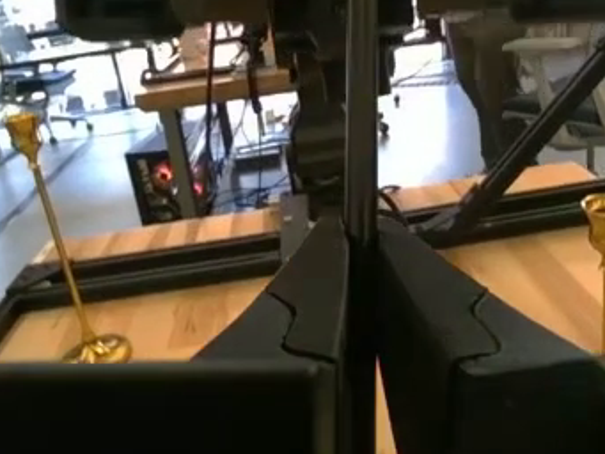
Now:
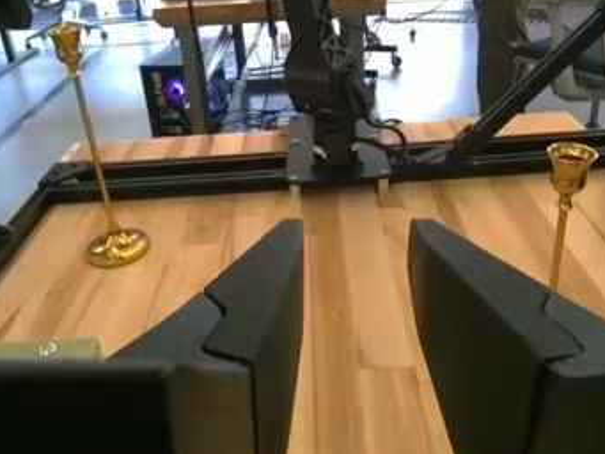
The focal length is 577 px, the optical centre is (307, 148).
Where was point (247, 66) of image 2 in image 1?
[234, 145]
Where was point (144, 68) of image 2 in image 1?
[130, 156]
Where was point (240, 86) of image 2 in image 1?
[228, 165]
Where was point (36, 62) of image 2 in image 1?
[21, 159]
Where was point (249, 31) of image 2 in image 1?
[233, 109]
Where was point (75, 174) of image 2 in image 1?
[47, 276]
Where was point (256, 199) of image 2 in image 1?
[249, 288]
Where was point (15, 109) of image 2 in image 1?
[0, 208]
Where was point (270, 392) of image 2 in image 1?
on the gripper
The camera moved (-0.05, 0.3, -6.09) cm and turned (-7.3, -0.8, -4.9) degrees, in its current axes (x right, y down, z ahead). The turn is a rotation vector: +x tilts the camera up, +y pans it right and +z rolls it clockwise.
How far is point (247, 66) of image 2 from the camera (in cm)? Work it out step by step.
Same point in image 1: (234, 145)
Lens distortion: small
With the camera's turn undone = (234, 145) rotated by (7.3, 0.8, 4.9) degrees = (245, 65)
Parallax in x = 245 - 247 = -2 px, too small to triangulate
Depth by eye ≈ 329.2 cm
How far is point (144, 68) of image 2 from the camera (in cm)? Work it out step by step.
Same point in image 1: (130, 156)
Lens distortion: small
With the camera's turn undone = (130, 156) rotated by (7.3, 0.8, 4.9) degrees = (141, 67)
Parallax in x = 141 - 144 = -3 px, too small to triangulate
Depth by eye ≈ 263.2 cm
